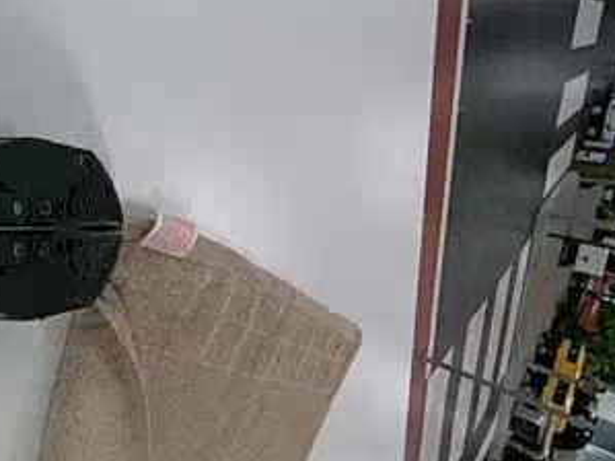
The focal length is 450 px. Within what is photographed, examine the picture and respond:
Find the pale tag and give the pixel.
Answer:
[173,233]

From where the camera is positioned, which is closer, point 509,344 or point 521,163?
point 521,163

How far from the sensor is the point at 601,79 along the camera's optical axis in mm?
8374

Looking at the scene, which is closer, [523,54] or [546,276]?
[523,54]

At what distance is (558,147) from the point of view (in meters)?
6.394

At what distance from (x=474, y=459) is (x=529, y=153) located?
4.420 meters

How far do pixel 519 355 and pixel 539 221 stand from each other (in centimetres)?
222.1

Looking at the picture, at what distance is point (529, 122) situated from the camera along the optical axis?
466.9 centimetres

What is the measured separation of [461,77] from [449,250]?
49.36 inches

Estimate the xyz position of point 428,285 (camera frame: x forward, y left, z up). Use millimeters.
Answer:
(3230, -849, -385)

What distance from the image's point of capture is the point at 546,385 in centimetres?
763.4

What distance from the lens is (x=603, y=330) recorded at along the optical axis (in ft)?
32.265

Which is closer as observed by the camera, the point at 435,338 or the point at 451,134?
the point at 451,134

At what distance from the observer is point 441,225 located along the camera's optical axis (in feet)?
10.337

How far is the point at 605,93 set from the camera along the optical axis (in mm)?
9251

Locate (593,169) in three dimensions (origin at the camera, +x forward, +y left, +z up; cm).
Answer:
(761.9, -465.0, 99.7)

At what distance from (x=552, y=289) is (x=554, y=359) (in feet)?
4.431

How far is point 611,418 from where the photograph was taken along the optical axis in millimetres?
15057
